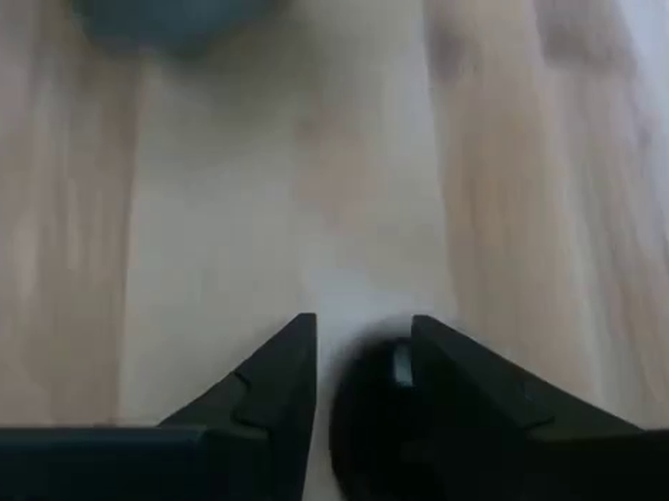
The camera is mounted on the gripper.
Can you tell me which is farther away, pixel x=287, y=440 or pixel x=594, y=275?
Pixel x=594, y=275.

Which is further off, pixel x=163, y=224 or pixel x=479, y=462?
Pixel x=163, y=224.

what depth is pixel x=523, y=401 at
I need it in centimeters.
~6.6 centimetres.

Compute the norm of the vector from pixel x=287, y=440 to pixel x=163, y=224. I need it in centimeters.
~7.2 centimetres.

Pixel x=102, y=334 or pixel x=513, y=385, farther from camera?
Pixel x=102, y=334.

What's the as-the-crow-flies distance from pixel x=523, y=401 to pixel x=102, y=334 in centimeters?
~9.3 centimetres.

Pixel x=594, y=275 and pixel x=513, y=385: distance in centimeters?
~8.2 centimetres.

